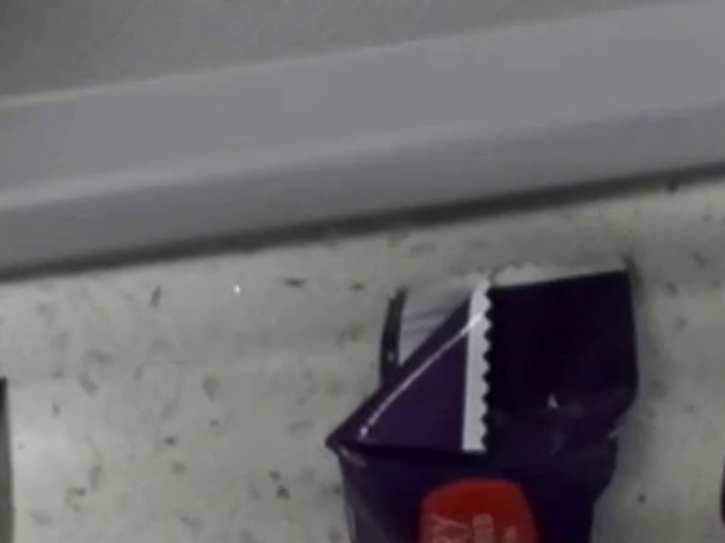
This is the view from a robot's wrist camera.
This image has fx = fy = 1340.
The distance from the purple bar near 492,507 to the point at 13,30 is 9.8 cm.
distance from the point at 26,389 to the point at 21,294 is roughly 1.6 cm
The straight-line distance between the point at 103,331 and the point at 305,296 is 3.2 cm.
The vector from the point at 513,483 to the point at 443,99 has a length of 5.7 cm.
